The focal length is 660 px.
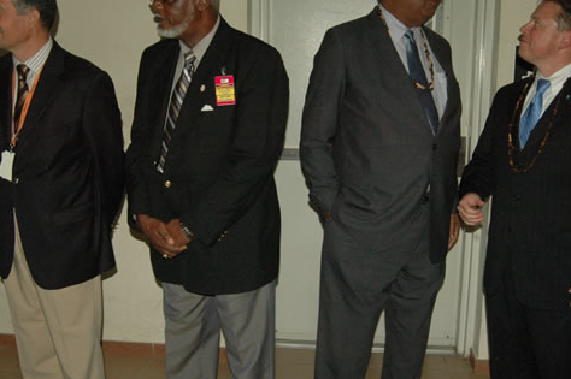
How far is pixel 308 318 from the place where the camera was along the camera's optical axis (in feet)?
12.8

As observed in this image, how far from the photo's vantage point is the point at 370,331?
8.89ft

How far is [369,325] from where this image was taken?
2.70 meters

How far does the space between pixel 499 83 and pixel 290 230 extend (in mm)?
1381

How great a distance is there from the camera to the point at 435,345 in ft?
12.7

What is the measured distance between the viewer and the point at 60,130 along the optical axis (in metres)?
2.44

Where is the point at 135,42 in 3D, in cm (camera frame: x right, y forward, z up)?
(-81, 363, 79)

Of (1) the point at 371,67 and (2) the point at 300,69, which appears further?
(2) the point at 300,69

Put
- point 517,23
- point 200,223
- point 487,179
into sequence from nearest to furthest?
point 200,223 < point 487,179 < point 517,23

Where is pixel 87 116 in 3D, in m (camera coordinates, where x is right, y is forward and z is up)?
(-0.73, 2.47, 0.27)

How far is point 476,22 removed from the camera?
356 centimetres

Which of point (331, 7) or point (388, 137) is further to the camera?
point (331, 7)

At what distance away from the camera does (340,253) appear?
264 cm

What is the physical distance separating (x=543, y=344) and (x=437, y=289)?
489 millimetres

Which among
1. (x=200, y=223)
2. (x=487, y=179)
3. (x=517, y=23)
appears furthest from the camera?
(x=517, y=23)

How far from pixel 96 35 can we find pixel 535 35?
230cm

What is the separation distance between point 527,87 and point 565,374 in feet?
3.65

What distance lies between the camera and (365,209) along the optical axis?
2569 millimetres

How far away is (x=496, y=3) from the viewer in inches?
136

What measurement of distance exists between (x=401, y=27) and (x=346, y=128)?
1.48ft

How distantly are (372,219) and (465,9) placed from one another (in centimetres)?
159

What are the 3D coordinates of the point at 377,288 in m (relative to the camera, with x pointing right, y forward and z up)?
(0.37, 2.65, -0.40)
